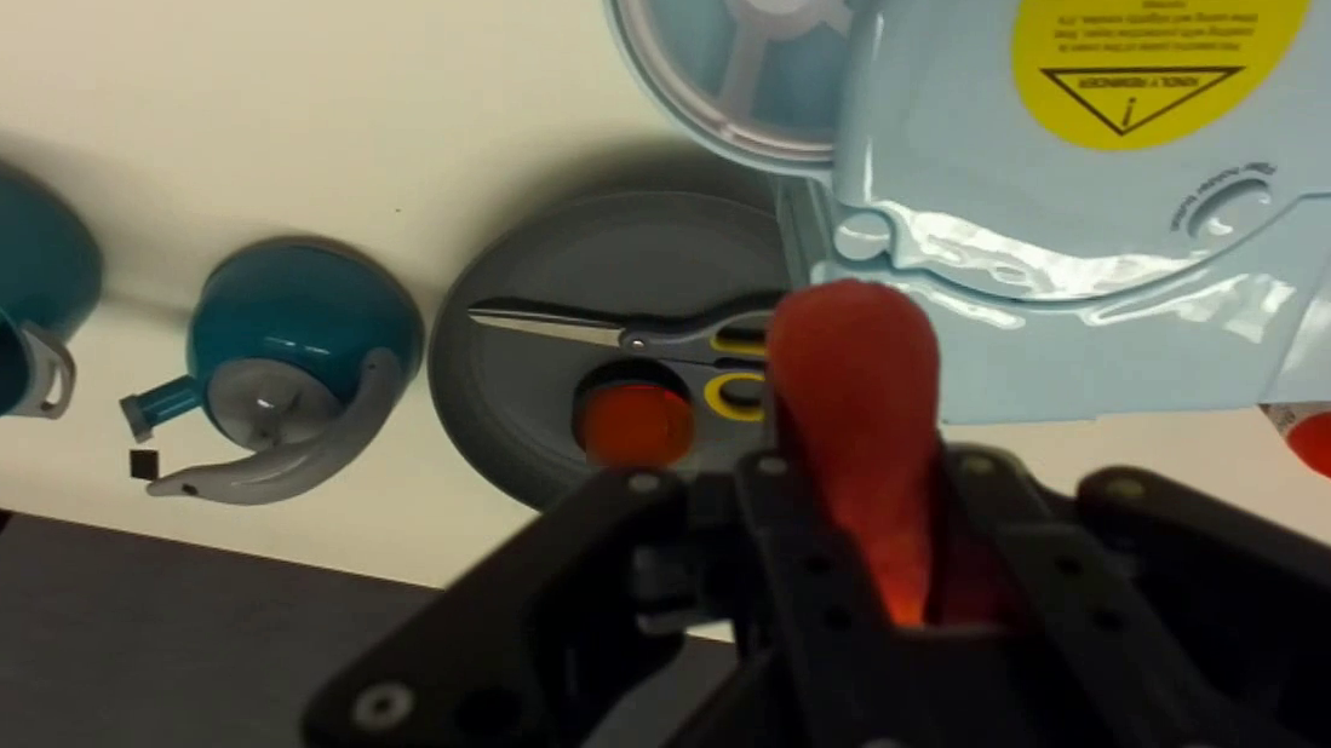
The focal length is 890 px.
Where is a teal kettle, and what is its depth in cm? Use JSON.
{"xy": [300, 300], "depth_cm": 46.6}
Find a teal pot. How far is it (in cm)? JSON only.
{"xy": [15, 226], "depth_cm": 45.0}
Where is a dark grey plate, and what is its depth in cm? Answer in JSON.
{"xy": [511, 276], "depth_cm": 48.5}
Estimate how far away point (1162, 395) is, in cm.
27.5
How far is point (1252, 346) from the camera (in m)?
0.265
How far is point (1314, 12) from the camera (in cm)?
20.4
